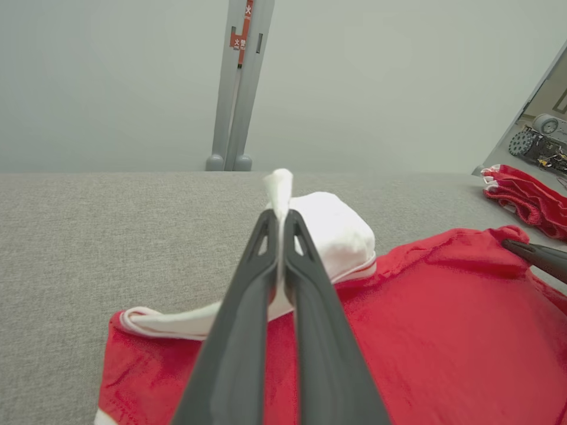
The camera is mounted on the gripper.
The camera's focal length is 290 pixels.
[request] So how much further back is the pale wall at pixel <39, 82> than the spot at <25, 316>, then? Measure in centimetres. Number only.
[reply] 27.2
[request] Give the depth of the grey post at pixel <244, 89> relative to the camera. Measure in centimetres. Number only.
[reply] 58.3
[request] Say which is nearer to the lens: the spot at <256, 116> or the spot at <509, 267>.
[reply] spot at <509, 267>
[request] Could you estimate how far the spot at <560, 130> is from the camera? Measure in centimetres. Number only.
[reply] 215.0
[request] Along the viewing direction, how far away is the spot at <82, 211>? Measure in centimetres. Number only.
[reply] 24.3
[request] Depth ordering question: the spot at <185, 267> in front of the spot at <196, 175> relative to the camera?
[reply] yep
